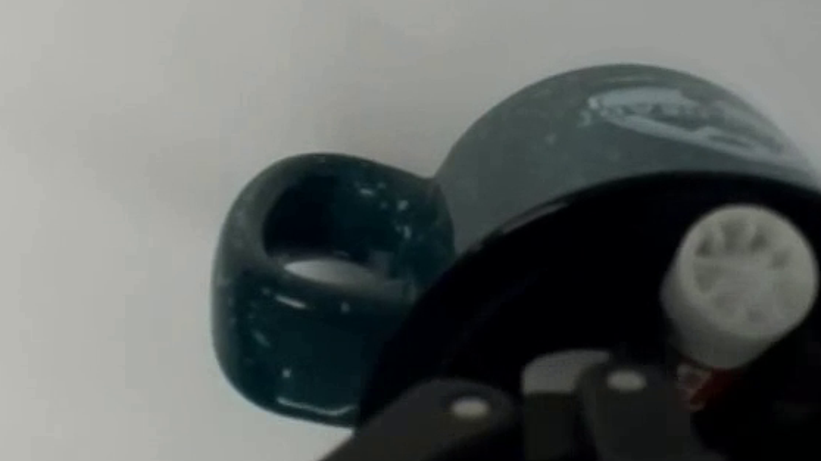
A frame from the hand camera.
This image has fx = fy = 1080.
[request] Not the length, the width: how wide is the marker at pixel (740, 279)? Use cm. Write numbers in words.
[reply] Two centimetres.
